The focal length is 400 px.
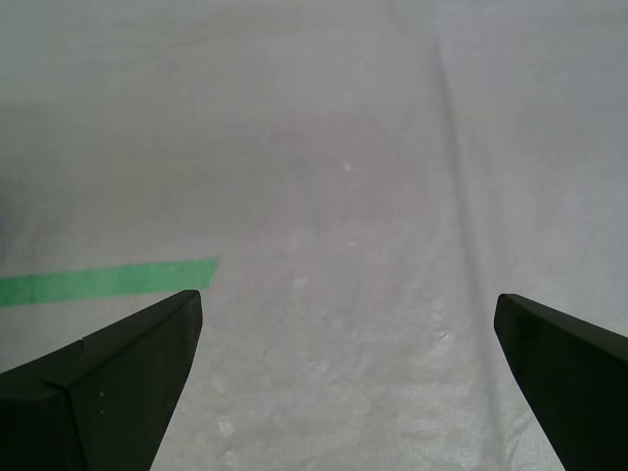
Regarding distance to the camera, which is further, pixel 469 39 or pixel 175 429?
pixel 469 39

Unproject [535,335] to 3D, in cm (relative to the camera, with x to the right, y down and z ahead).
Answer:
(5.0, 2.3, 8.9)

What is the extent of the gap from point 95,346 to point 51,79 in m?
0.28

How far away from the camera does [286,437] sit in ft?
0.78

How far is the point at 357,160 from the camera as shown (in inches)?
10.49

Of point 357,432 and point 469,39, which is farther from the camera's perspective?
point 469,39

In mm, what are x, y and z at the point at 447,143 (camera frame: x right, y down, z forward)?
(90, -62, 268)

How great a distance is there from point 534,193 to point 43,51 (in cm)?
35.4

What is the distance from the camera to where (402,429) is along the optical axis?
0.24 metres

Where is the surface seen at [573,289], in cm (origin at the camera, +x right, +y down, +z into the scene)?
(16.6, 3.4, 25.1)

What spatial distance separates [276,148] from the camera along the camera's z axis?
0.879 feet

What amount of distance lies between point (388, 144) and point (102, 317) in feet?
0.71

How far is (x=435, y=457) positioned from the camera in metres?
0.23

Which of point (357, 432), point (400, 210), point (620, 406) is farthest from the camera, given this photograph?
point (400, 210)

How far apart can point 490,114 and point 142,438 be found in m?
0.28

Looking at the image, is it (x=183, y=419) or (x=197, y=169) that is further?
(x=197, y=169)

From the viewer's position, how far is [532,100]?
0.27m

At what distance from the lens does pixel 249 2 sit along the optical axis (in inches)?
11.23

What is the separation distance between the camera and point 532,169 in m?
0.27

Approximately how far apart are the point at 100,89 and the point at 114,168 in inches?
2.36

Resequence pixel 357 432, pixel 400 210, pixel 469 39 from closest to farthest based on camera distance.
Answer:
1. pixel 357 432
2. pixel 400 210
3. pixel 469 39

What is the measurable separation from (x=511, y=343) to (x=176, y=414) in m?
0.21

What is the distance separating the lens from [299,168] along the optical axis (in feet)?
0.87
